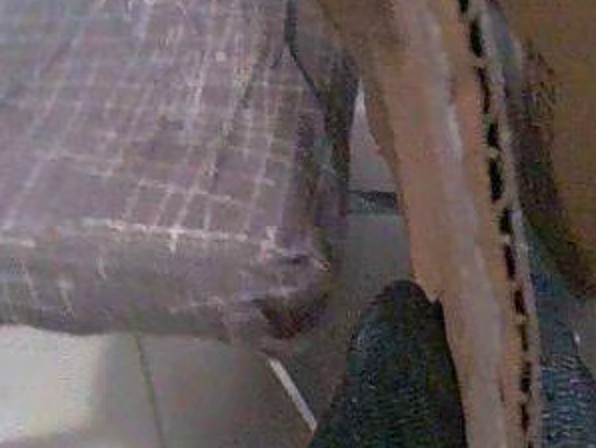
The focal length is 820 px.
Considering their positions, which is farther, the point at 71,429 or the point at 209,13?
the point at 71,429

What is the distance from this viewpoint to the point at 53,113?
1.641 feet

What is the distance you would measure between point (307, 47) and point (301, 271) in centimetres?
14.7

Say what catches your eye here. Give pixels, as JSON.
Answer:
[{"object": "upright cardboard strip", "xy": [463, 181]}]

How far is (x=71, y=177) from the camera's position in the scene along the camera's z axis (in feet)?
1.512

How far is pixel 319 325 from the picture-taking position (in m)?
0.449

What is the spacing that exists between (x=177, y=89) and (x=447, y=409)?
1.423ft

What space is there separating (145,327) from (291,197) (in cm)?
10.2

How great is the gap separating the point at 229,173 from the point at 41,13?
8.65 inches

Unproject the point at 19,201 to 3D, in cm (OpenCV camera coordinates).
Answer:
(-15.0, -1.2, 46.0)

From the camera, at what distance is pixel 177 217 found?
1.399ft

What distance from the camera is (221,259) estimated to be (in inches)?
16.25

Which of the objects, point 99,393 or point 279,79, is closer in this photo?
point 279,79

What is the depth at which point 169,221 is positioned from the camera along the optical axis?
16.76 inches

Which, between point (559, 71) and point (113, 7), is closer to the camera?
point (113, 7)

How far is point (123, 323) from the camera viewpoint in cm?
43.9

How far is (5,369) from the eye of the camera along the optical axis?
0.898m

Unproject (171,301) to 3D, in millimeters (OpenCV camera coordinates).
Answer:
(-64, 39, 419)
